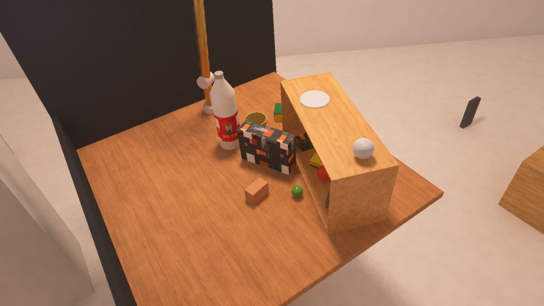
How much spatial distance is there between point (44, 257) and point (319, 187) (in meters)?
1.277

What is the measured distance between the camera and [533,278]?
71.81 inches

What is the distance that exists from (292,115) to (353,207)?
19.90 inches

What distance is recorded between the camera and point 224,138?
1.368 metres

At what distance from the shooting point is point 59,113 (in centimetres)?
134.4

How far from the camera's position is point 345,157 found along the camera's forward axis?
0.989 metres

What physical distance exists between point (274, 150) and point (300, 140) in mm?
166

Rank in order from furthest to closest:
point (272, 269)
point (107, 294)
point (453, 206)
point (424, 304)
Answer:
1. point (453, 206)
2. point (107, 294)
3. point (424, 304)
4. point (272, 269)

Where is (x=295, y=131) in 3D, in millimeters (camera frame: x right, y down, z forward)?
(96, -87, 1449)

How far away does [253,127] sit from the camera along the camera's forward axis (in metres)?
1.262

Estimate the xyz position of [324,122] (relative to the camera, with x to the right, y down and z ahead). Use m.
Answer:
(0.161, -0.092, 1.106)

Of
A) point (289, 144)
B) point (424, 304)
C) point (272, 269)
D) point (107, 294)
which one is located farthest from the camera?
point (107, 294)

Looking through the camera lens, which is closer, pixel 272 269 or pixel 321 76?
pixel 272 269

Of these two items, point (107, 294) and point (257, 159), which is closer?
point (257, 159)

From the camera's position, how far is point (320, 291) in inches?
72.49

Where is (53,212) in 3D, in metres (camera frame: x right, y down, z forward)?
(-1.125, 0.308, 1.855)

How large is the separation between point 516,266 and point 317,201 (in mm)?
1389

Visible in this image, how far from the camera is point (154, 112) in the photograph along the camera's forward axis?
1.564m

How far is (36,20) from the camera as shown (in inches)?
45.13

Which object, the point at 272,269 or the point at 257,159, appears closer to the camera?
the point at 272,269

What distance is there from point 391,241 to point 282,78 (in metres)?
1.095

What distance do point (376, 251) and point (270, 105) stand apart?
1.027 m

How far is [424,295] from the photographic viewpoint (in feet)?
5.884
